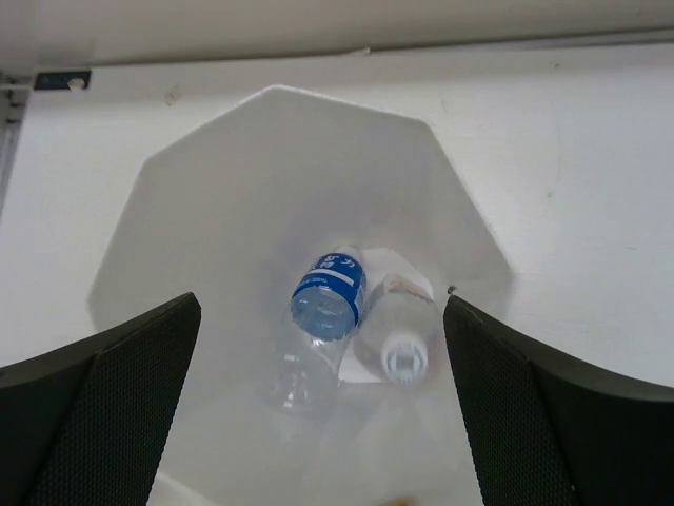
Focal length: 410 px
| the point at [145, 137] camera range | 23.1 inches |
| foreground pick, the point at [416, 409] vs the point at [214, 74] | the point at [416, 409] |
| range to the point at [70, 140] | 24.4 inches |
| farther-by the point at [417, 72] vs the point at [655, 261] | 3.7 inches |
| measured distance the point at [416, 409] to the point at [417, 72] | 15.8 inches |
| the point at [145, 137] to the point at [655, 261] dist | 25.5 inches |
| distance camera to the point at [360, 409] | 18.0 inches |
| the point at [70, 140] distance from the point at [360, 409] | 22.7 inches |
